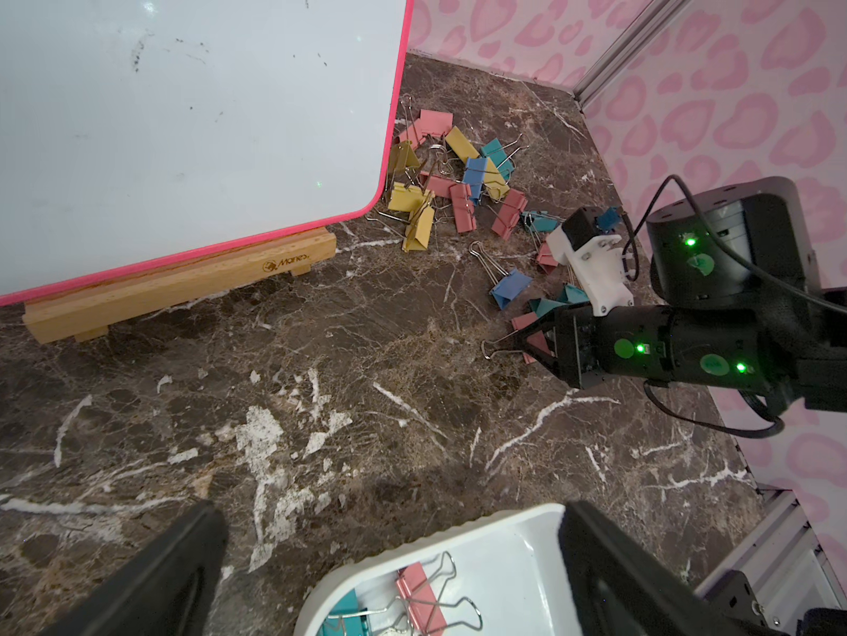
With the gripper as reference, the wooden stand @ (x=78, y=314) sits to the left.
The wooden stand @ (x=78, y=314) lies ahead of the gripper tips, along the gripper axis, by 11.8 cm.
